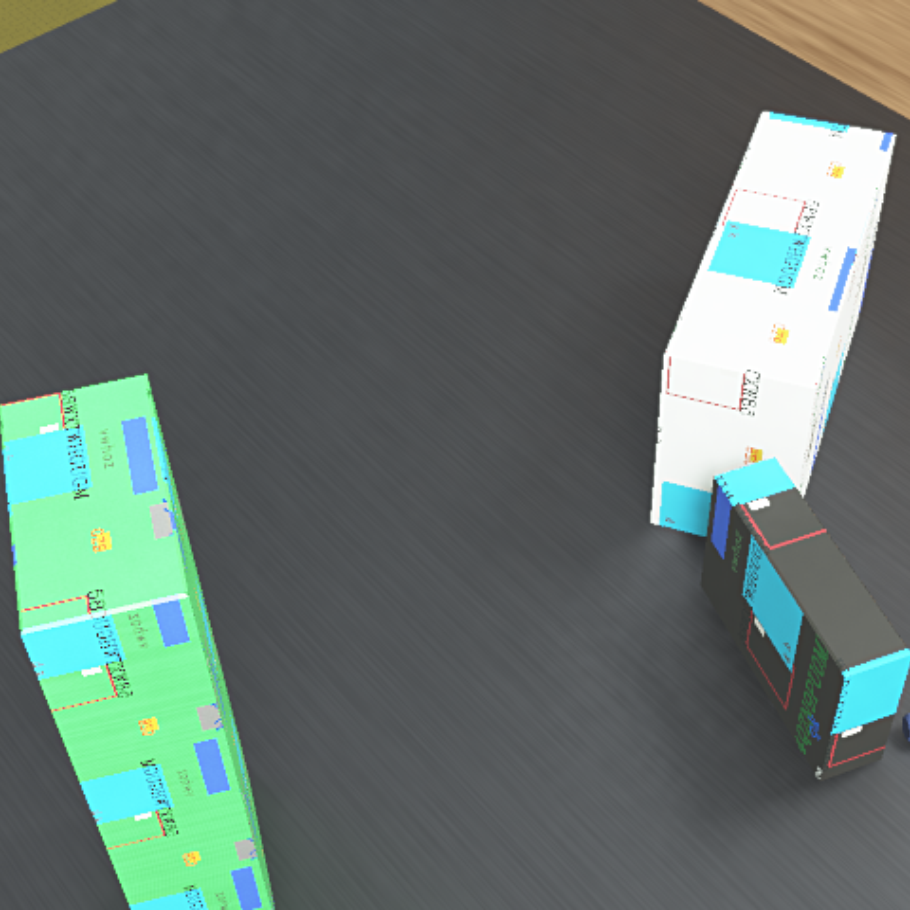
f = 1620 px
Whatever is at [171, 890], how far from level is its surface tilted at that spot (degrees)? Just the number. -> 90
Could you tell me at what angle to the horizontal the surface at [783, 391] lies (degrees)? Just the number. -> 89
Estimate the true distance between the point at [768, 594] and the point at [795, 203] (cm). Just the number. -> 15.2
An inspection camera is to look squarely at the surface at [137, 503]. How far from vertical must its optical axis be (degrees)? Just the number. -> 0
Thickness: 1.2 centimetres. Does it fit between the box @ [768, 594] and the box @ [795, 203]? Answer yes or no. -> No.
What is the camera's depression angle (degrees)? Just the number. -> 48
